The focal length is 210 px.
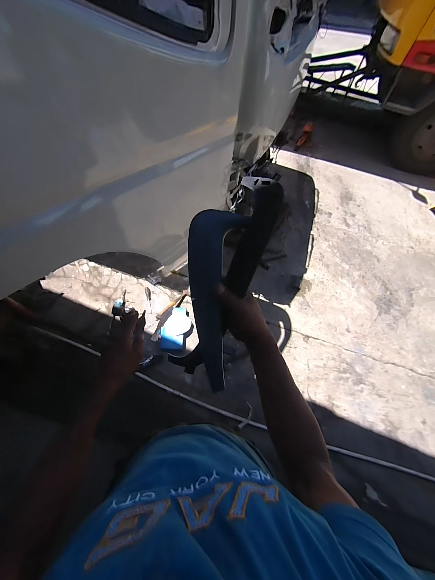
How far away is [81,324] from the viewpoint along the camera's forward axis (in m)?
1.516

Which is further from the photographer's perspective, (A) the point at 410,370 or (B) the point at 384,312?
(B) the point at 384,312

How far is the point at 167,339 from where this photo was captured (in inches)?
55.63

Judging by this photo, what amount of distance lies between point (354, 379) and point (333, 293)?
26.12 inches

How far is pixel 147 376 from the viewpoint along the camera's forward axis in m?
1.364

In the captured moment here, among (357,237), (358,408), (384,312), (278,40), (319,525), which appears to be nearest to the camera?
(319,525)

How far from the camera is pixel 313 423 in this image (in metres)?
0.363

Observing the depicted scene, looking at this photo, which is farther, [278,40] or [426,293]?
[426,293]

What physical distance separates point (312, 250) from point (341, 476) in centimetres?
160.0

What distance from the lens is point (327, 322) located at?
160.0 centimetres

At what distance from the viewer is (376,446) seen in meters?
1.202

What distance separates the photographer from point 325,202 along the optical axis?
227.4 cm

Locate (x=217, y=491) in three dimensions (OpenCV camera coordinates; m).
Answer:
(-0.001, 0.228, 0.238)

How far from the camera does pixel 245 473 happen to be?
265 mm

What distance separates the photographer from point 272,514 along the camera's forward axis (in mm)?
215

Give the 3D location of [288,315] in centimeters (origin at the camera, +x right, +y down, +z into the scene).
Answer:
(54.2, 19.8, 161.3)

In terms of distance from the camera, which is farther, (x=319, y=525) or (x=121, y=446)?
(x=121, y=446)

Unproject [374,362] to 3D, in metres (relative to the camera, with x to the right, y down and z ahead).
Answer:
(1.076, 0.496, 1.442)

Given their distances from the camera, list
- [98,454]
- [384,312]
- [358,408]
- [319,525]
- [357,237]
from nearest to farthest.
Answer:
1. [319,525]
2. [98,454]
3. [358,408]
4. [384,312]
5. [357,237]

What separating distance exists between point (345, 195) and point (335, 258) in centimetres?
92.1

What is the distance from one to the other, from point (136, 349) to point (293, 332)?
1117mm

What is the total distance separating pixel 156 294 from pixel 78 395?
825mm

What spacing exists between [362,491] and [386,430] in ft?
1.181
